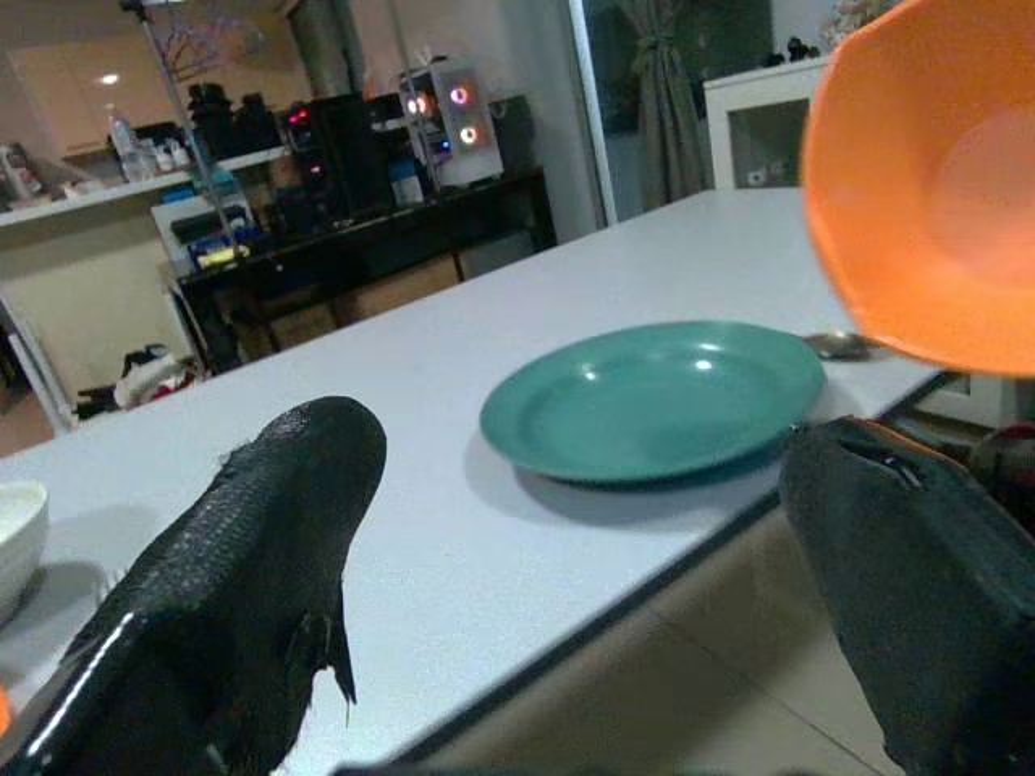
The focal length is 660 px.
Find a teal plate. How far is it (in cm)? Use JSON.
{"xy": [657, 396], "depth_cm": 45.5}
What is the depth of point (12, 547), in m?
0.376
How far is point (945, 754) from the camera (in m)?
0.068
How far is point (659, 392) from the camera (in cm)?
46.1
